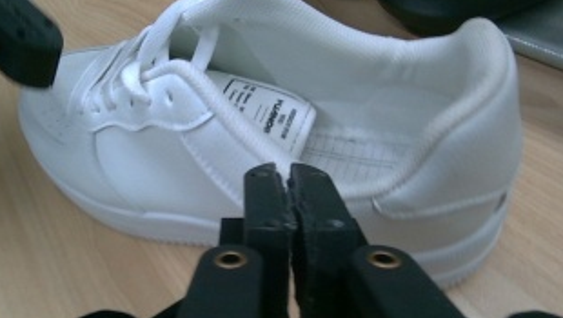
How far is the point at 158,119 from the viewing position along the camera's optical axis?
0.522 feet

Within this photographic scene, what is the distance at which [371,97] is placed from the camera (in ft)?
0.581

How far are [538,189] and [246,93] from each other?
0.143m

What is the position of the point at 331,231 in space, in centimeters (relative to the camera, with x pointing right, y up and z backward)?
(1.0, -1.4, -7.7)

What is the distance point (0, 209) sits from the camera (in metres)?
0.256

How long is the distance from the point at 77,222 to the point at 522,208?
0.799 feet

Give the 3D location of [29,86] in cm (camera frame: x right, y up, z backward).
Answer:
(-9.2, 2.7, -13.8)

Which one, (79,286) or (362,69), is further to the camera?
(79,286)

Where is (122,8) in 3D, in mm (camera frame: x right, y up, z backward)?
(-150, 142, -366)

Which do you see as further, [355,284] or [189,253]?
[189,253]

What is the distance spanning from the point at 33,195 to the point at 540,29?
0.333 m

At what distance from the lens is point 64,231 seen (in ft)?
0.766

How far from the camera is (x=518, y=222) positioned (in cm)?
18.5

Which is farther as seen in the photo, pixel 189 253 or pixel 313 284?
pixel 189 253

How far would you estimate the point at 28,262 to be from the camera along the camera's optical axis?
8.90 inches

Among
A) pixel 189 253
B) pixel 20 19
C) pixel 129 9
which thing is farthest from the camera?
pixel 129 9

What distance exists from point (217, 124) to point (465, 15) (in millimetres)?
169

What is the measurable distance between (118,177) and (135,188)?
0.41 inches

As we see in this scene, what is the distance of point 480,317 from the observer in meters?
0.166

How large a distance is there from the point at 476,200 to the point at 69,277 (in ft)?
0.690

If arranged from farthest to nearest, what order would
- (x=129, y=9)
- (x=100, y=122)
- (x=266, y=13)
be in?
1. (x=129, y=9)
2. (x=100, y=122)
3. (x=266, y=13)

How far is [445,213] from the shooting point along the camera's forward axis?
120 mm

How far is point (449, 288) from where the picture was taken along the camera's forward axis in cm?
17.4
